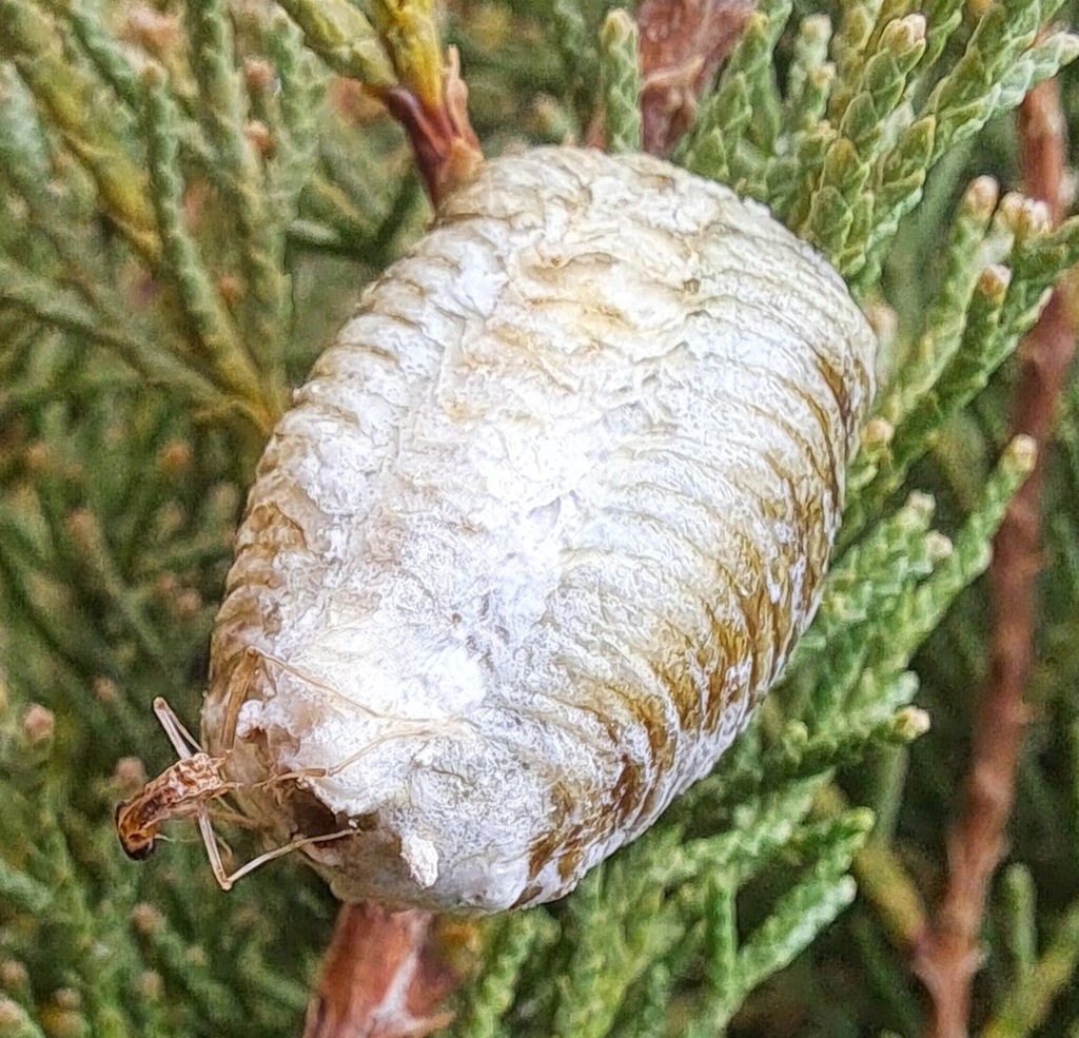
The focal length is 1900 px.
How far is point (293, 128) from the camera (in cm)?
10.7
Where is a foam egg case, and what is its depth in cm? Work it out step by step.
Position in the image: (537, 531)
Edge pixels: (332, 887), (731, 196)
Span in the image = sqrt((731 - 332)^2 + (887 - 196)^2) = 798 px
Actual span ≈ 3.3 cm
Distance = focal length * actual span / span in the image = 1900 * 3.3 / 798 = 7.9 cm
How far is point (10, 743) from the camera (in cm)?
10.7
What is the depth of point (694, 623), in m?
0.078
